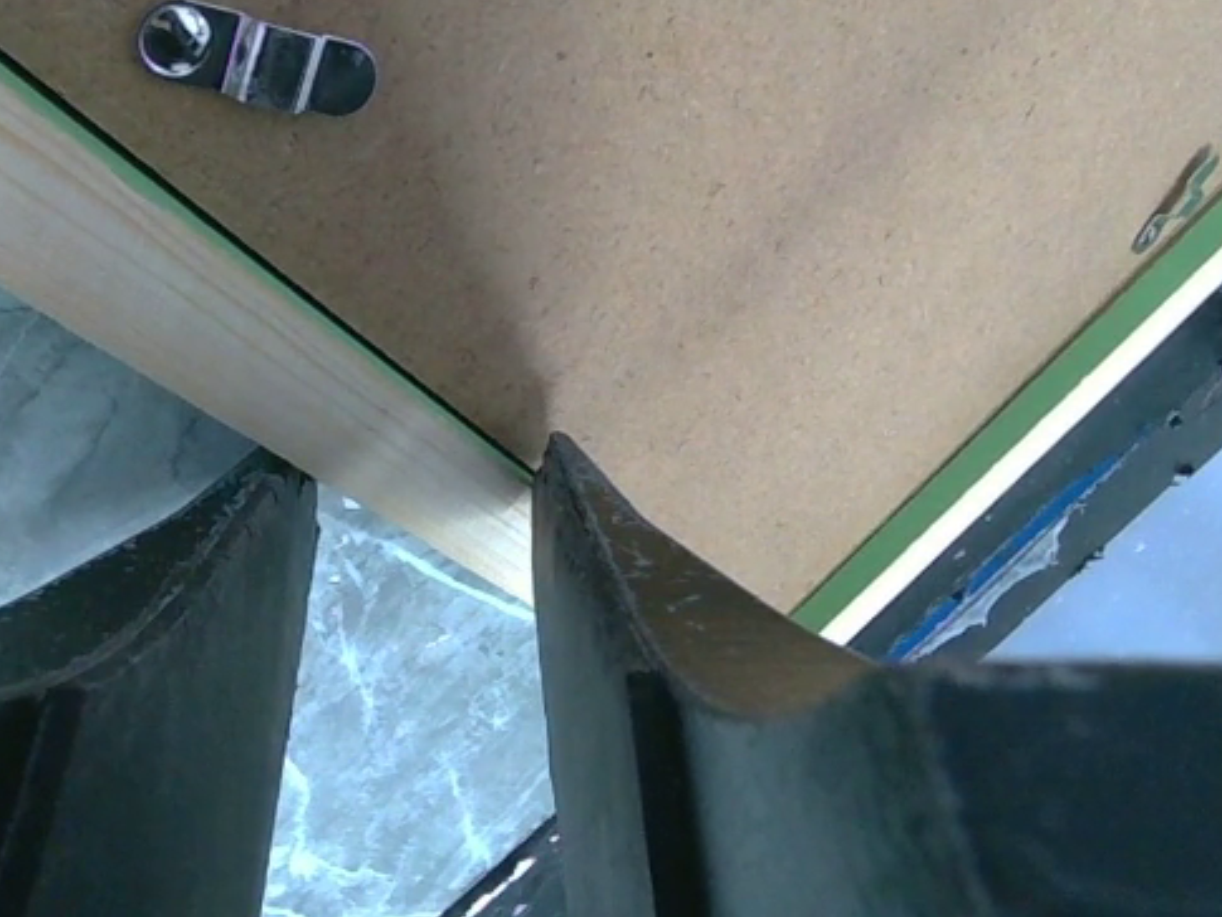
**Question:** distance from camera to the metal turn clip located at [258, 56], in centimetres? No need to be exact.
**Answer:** It's about 11 cm away.

